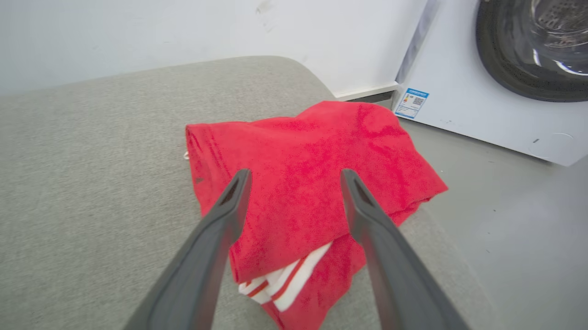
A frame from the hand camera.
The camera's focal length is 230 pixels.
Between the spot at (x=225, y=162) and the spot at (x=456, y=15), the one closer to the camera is the spot at (x=225, y=162).
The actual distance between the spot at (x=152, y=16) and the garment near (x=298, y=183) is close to 48.7 cm.
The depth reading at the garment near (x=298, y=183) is 18.7 cm.
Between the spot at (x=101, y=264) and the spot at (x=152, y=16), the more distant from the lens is the spot at (x=152, y=16).
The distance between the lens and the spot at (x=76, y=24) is 39.4 cm.
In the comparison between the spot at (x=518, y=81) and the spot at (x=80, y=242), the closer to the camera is the spot at (x=80, y=242).
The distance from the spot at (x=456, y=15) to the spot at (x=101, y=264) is 81.4 cm.
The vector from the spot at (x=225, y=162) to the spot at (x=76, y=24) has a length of 47.9 cm.
